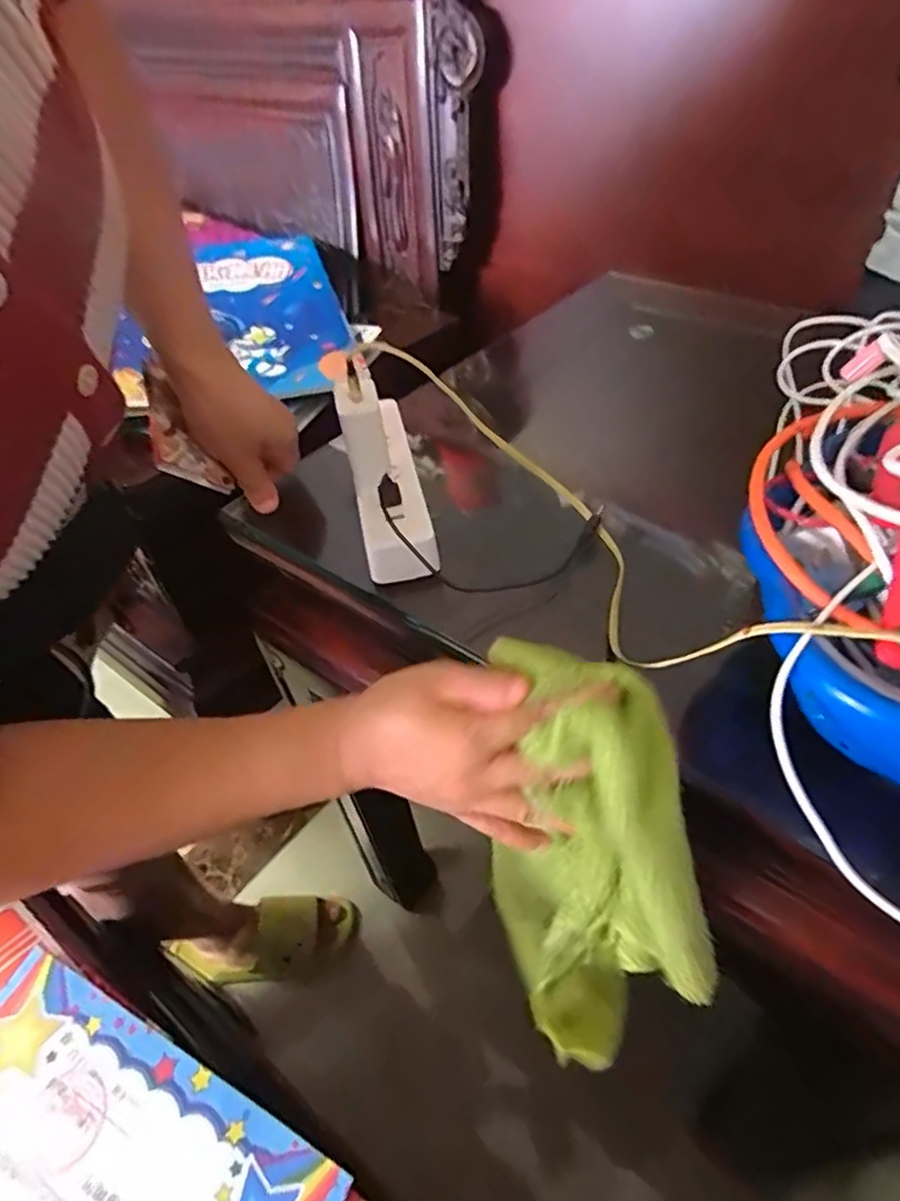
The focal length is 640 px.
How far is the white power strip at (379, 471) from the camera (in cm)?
40.9
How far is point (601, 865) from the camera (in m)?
0.28
